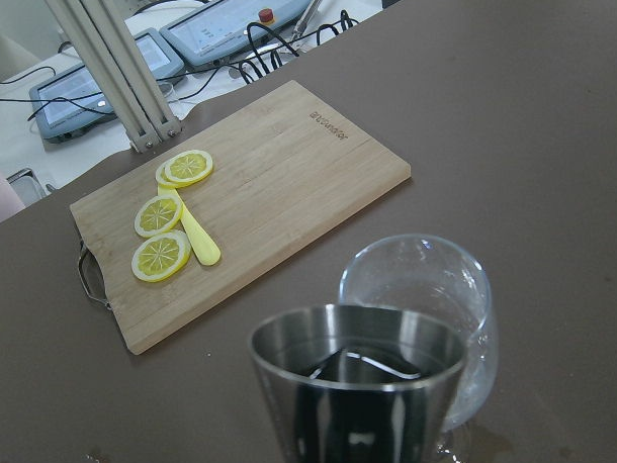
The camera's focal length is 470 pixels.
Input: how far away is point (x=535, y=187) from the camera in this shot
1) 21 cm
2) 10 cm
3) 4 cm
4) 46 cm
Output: 4
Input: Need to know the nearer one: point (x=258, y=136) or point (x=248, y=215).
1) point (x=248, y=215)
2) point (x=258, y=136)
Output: 1
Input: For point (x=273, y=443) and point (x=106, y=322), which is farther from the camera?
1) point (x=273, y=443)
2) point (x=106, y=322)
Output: 2
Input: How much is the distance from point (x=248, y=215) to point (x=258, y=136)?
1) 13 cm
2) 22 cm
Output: 1
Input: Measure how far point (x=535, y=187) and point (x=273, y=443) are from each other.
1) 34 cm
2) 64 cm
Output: 1
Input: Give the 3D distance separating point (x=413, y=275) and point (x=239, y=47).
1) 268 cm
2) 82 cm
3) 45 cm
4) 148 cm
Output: 2
